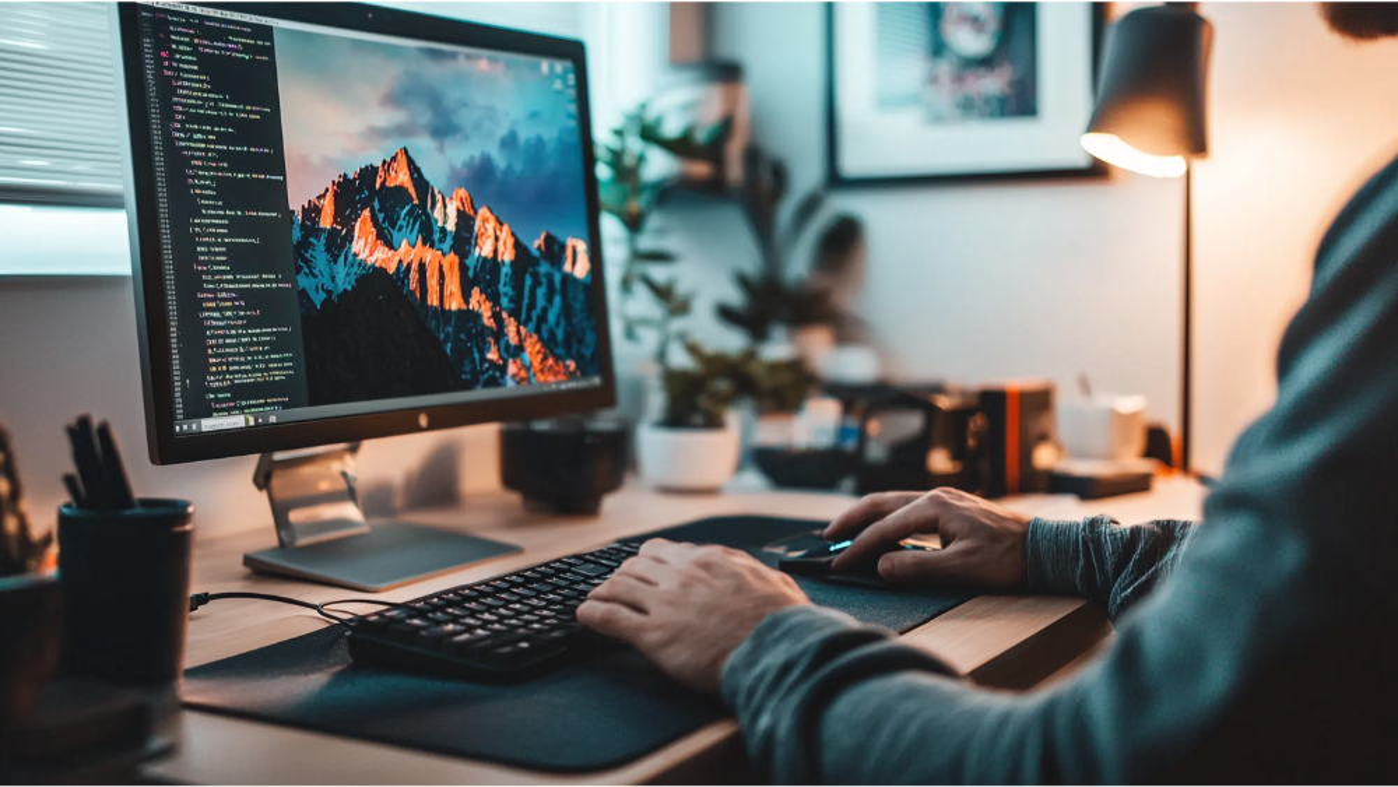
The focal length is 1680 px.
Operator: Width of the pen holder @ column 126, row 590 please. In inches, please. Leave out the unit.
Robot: 3.1
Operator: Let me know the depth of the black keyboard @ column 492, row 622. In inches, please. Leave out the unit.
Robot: 44.7
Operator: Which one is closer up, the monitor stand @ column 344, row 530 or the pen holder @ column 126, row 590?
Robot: pen holder
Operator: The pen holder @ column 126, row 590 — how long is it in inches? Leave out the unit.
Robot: 4.6
